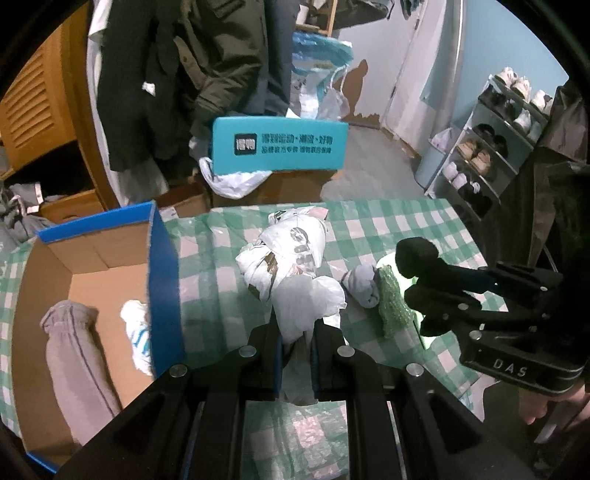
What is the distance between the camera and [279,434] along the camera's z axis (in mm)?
187

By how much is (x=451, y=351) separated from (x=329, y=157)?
528 millimetres

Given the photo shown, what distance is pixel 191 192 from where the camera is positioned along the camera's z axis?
0.682 meters

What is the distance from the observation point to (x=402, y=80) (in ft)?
4.123

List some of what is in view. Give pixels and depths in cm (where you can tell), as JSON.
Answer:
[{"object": "white cloth", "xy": [135, 325], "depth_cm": 19.6}, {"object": "dark green textured cloth", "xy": [393, 307], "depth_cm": 31.0}, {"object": "shoe rack", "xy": [494, 137]}, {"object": "grey sock", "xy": [363, 286], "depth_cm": 29.0}, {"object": "grey garment", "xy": [70, 355]}]

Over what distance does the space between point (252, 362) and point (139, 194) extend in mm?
782

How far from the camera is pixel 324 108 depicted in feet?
1.692

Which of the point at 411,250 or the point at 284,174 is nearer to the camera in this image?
the point at 411,250

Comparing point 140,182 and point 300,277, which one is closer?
point 300,277

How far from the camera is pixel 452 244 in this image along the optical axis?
1.379ft

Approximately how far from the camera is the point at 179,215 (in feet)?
2.108

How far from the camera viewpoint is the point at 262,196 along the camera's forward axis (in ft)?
1.988

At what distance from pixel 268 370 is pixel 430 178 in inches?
56.87

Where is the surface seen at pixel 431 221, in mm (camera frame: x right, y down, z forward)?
(316, -63, 446)

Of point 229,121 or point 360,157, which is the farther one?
point 360,157

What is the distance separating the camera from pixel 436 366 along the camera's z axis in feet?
0.863

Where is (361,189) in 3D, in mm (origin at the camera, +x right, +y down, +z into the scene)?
(343, -303, 1088)

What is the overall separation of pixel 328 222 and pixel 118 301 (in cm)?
36.1
